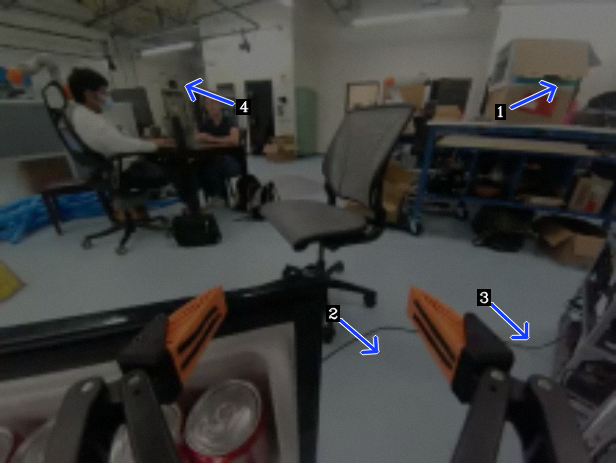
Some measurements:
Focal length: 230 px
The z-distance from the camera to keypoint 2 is 1.07 meters.
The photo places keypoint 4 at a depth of 6.64 meters.
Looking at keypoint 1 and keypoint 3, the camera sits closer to keypoint 3.
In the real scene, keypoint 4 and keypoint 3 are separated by 8.88 meters, point to point.
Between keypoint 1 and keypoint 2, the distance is 2.07 meters.
